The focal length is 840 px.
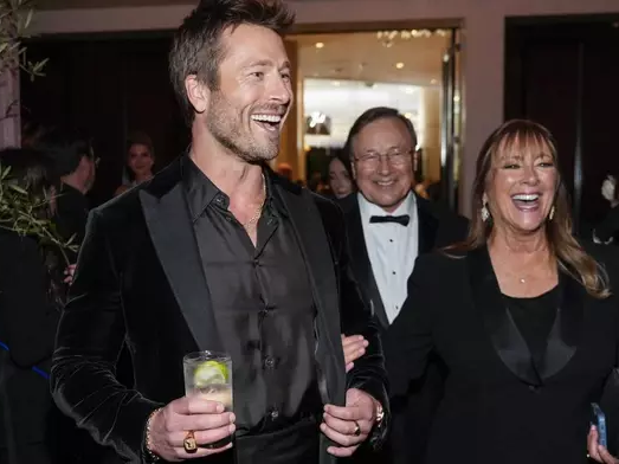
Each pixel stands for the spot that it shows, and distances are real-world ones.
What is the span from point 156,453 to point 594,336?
138 centimetres

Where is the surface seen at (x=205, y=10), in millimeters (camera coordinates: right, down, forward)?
(-232, -495, 1884)

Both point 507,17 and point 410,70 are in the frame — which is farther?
point 410,70

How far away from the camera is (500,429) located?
7.93ft

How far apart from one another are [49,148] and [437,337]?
2424 millimetres

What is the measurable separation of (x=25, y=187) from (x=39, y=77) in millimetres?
5585

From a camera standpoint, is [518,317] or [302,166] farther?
[302,166]

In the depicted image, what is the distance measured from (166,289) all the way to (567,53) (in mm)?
5967

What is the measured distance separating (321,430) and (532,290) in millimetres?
983

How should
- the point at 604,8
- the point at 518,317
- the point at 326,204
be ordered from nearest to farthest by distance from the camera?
1. the point at 326,204
2. the point at 518,317
3. the point at 604,8

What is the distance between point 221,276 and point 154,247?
0.51 feet

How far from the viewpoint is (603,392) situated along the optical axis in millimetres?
2403

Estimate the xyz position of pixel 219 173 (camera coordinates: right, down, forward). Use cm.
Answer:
(-20, -13, 189)

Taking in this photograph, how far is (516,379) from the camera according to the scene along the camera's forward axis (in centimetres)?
241

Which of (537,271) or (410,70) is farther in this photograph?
(410,70)

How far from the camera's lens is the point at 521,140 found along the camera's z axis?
2612mm

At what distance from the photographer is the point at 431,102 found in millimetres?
9587

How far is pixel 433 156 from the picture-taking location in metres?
9.94

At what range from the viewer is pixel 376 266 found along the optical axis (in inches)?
142

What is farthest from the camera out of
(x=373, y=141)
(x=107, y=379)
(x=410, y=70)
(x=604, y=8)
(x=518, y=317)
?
(x=410, y=70)

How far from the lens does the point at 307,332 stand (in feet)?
6.23

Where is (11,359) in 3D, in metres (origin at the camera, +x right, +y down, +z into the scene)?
(-1.11, 0.47, 3.13)

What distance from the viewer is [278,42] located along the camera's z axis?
1.89m
